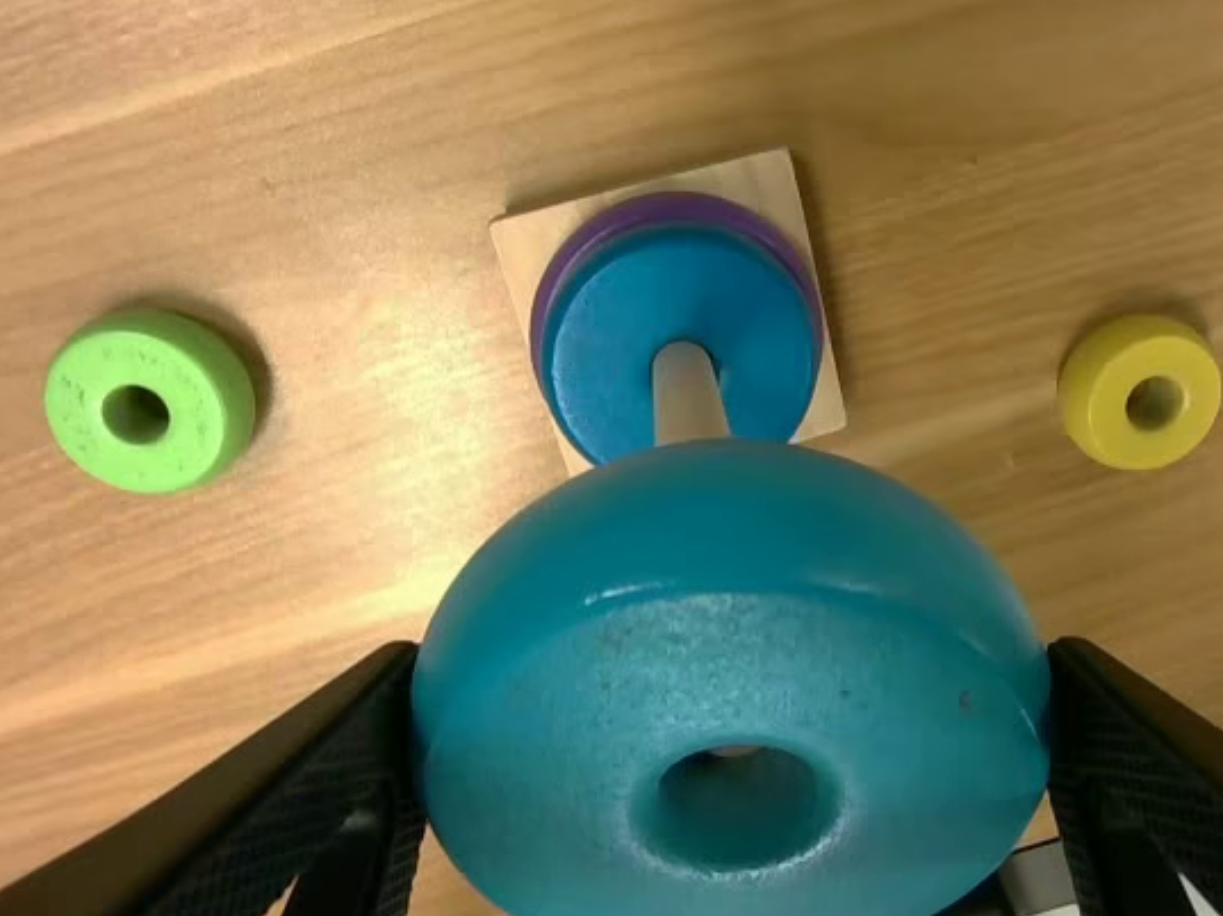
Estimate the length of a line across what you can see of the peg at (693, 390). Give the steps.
Actual size ≈ 1.4 cm
Opposite edges: (652, 396), (717, 388)
Size in pixels = √((717 − 652)² + (396 − 388)²) = 65 px
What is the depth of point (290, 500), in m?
0.276
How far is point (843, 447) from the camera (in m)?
0.289
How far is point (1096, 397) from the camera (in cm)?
27.0
